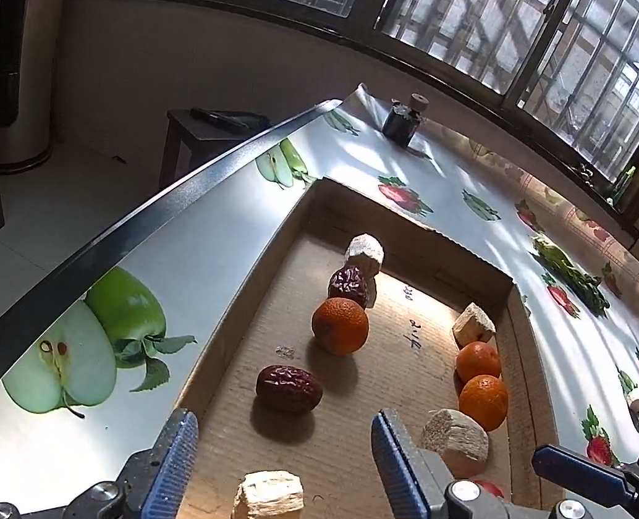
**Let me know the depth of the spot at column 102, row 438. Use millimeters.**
126 mm.

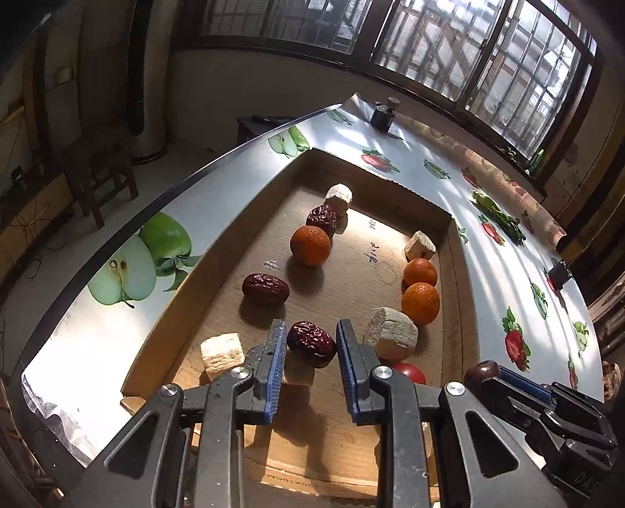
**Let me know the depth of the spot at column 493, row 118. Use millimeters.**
890 mm.

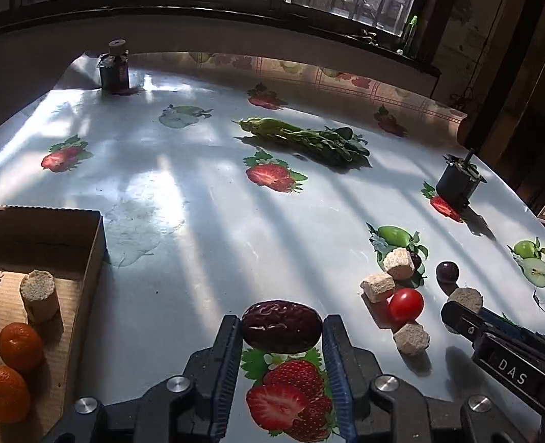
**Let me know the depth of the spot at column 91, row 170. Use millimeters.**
314 mm.

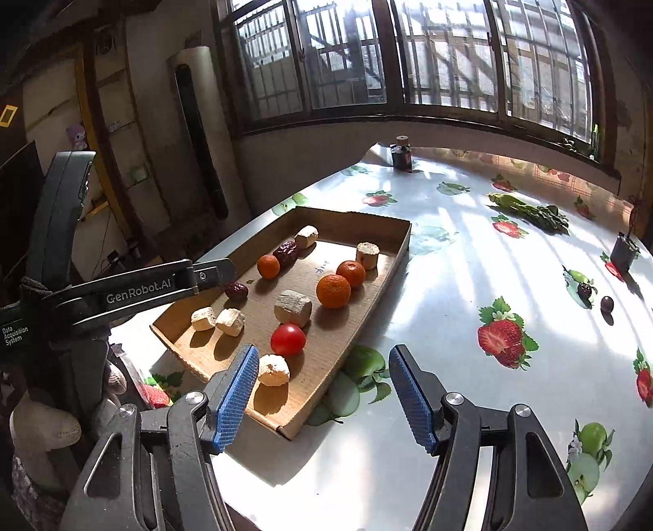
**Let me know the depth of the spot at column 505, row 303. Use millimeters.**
231 mm.

